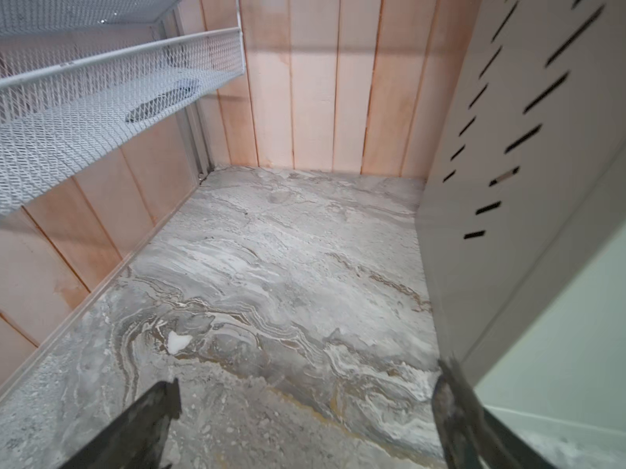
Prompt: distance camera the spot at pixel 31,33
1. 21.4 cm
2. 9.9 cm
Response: 1

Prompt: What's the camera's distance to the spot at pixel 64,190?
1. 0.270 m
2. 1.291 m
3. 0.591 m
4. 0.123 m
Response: 1

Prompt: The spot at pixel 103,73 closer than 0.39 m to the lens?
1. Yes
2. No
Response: 1

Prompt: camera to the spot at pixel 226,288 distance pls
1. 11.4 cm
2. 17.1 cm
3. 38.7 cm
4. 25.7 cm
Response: 4

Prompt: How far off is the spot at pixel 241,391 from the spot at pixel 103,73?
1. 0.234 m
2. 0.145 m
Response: 1

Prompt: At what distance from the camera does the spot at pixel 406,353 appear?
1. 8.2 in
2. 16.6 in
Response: 1

